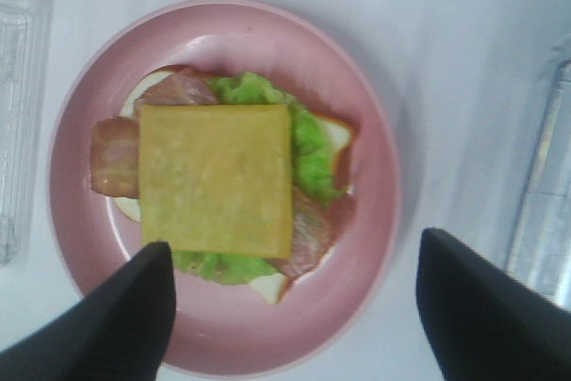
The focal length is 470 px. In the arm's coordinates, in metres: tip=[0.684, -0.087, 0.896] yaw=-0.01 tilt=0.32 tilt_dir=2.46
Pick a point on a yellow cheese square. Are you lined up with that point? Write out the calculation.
Yellow cheese square: pixel (214, 171)
Spot straight below the gripper: (345, 165)
Offset right in the image ~ -0.067 m
Offset up in the image ~ -0.004 m
Image right, in the arm's axes = (cos(yaw), sin(yaw)) = (cos(-0.01), sin(-0.01)) = (1.000, -0.010)
Image up, in the arm's axes = (-sin(yaw), cos(yaw)) = (0.010, 1.000)
Move = offset right * image right + offset up * image up = -0.067 * (1.000, -0.010) + (-0.004) * (0.010, 1.000) = (-0.067, -0.003) m
Target = tip + move = (0.684, -0.087) + (-0.067, -0.003) = (0.617, -0.090) m
Distance to move = sqrt((-0.067)**2 + (-0.003)**2) = 0.067 m
Lined up (within 0.02 m)? 0.067 >= 0.02, so no
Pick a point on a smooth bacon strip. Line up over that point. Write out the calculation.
Smooth bacon strip: pixel (115, 136)
Spot straight below the gripper: (345, 165)
Offset right in the image ~ -0.132 m
Offset up in the image ~ 0.011 m
Image right, in the arm's axes = (cos(yaw), sin(yaw)) = (cos(-0.01), sin(-0.01)) = (1.000, -0.010)
Image up, in the arm's axes = (-sin(yaw), cos(yaw)) = (0.010, 1.000)
Move = offset right * image right + offset up * image up = -0.132 * (1.000, -0.010) + 0.011 * (0.010, 1.000) = (-0.132, 0.012) m
Target = tip + move = (0.684, -0.087) + (-0.132, 0.012) = (0.552, -0.075) m
Distance to move = sqrt((-0.132)**2 + 0.012**2) = 0.133 m
Lined up before moving (within 0.02 m)? 0.133 >= 0.02, so no
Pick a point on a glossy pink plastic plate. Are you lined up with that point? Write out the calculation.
Glossy pink plastic plate: pixel (228, 334)
Spot straight below the gripper: (345, 165)
Offset right in the image ~ -0.067 m
Offset up in the image ~ -0.108 m
Image right, in the arm's axes = (cos(yaw), sin(yaw)) = (cos(-0.01), sin(-0.01)) = (1.000, -0.010)
Image up, in the arm's axes = (-sin(yaw), cos(yaw)) = (0.010, 1.000)
Move = offset right * image right + offset up * image up = -0.067 * (1.000, -0.010) + (-0.108) * (0.010, 1.000) = (-0.068, -0.107) m
Target = tip + move = (0.684, -0.087) + (-0.068, -0.107) = (0.616, -0.194) m
Distance to move = sqrt((-0.068)**2 + (-0.107)**2) = 0.127 m
Lined up (within 0.02 m)? 0.127 >= 0.02, so no
